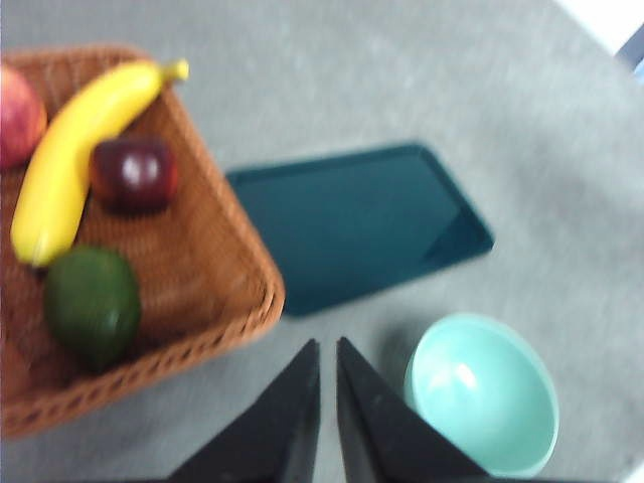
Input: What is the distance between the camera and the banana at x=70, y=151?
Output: 34.0 centimetres
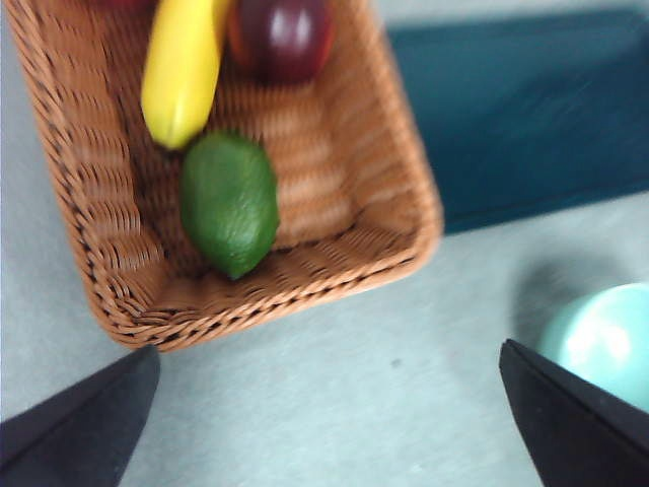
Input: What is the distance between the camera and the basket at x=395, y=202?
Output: 28.1 centimetres
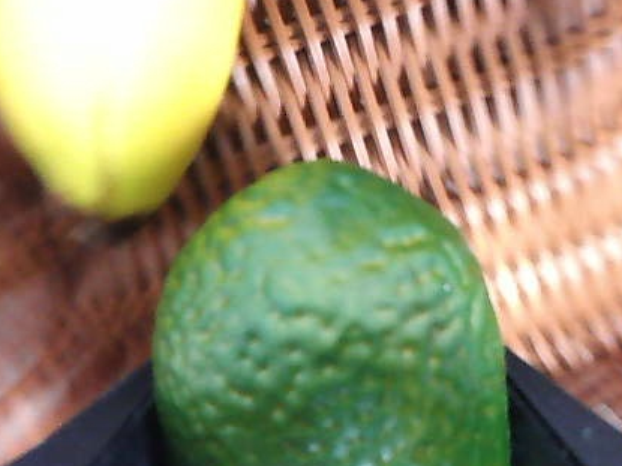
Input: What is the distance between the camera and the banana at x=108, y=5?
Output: 9.8 centimetres
